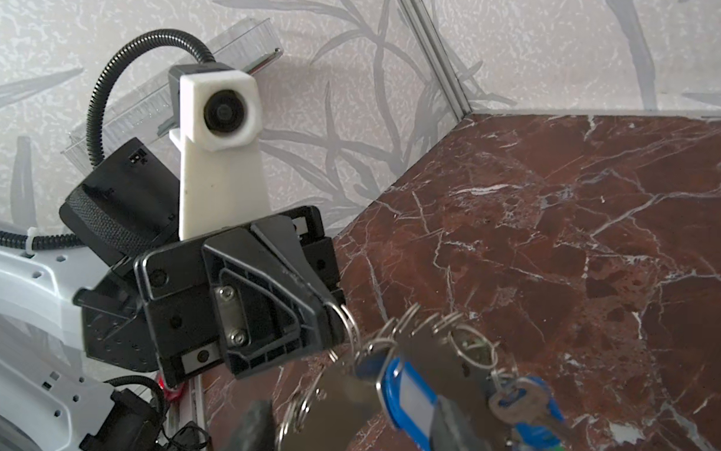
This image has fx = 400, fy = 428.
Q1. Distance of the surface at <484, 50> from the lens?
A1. About 0.755 meters.

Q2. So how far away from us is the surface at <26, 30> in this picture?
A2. About 0.572 meters.

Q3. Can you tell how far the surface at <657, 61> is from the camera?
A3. About 0.529 meters.

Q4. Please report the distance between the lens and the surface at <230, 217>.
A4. About 0.217 meters.

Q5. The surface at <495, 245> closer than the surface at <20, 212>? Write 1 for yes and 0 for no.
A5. 1

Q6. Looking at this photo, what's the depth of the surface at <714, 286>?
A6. About 0.351 meters.

